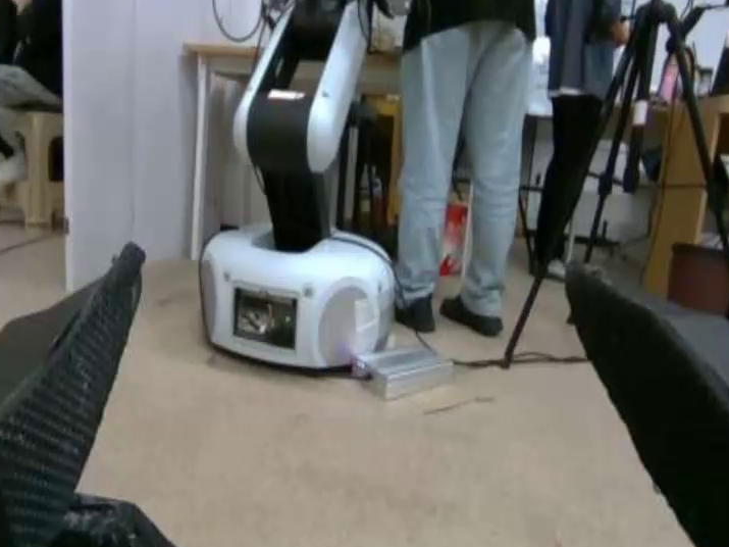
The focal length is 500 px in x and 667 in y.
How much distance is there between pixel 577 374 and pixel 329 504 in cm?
87.9

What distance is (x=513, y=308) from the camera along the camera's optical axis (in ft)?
6.221

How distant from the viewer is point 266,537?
0.709m

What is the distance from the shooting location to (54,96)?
2.195 meters

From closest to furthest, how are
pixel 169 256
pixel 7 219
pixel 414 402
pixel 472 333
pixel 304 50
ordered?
pixel 414 402, pixel 304 50, pixel 472 333, pixel 169 256, pixel 7 219

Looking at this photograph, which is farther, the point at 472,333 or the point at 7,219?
the point at 7,219

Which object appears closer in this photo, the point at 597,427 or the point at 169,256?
the point at 597,427

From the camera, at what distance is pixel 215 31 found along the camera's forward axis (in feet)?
6.538

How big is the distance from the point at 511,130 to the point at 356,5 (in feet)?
1.727

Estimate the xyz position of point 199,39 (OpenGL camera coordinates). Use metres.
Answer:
(-0.652, 0.691, -1.912)

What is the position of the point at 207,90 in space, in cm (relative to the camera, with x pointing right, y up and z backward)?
(-60.1, 52.4, -185.5)

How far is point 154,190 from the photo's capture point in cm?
180.7

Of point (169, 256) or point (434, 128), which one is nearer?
point (434, 128)

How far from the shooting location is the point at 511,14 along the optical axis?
1.379 metres

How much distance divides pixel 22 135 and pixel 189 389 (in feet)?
5.827

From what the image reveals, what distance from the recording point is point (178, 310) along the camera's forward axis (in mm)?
1466

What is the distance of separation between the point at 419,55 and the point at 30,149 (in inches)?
71.14

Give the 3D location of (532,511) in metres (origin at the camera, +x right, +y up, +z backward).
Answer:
(0.279, -0.300, -0.850)

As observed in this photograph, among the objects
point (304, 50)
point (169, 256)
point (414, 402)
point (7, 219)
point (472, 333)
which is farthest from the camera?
point (7, 219)

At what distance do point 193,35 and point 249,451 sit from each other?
144.2 cm

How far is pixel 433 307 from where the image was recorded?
5.863 feet

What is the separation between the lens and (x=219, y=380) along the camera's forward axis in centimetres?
111.5

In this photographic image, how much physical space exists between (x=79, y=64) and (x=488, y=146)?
1234 mm
